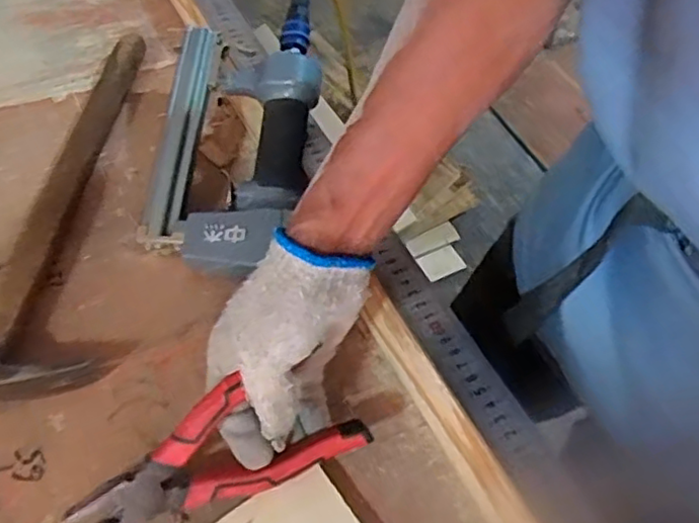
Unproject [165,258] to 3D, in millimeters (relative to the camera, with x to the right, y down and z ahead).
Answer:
(-153, -3, 520)

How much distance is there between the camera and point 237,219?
476 millimetres

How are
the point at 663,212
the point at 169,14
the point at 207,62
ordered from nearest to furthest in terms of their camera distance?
1. the point at 663,212
2. the point at 207,62
3. the point at 169,14

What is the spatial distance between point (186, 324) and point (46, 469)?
0.137 m

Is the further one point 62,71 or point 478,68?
point 62,71

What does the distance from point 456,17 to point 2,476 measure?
0.415 metres

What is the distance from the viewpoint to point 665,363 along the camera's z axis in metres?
0.407

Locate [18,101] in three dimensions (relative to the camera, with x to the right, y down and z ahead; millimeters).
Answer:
(-335, -161, 604)

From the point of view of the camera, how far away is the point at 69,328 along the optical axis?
47.6cm

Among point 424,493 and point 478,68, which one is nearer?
point 478,68

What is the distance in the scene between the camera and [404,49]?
1.271ft

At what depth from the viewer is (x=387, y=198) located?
402 millimetres

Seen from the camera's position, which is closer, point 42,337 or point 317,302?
point 317,302

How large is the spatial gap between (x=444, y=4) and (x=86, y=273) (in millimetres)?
341

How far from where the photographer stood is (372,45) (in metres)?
1.844

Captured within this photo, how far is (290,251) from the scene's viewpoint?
1.248 ft

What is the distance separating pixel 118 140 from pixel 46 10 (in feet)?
0.754

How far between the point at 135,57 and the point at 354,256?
1.226 ft

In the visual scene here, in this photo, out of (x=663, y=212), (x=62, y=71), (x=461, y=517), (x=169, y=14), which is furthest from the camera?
(x=169, y=14)

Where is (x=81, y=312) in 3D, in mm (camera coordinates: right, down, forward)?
(-208, 39, 485)

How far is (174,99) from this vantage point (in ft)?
1.736

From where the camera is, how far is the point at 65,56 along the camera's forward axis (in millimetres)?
637

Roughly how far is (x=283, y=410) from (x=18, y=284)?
0.229m
